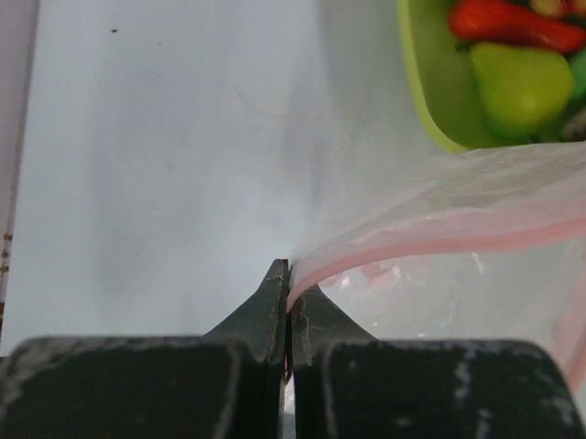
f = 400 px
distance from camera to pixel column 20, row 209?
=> roughly 0.433 m
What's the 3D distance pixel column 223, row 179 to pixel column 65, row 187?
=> roughly 0.177 m
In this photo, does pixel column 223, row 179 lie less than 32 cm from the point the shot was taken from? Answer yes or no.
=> no
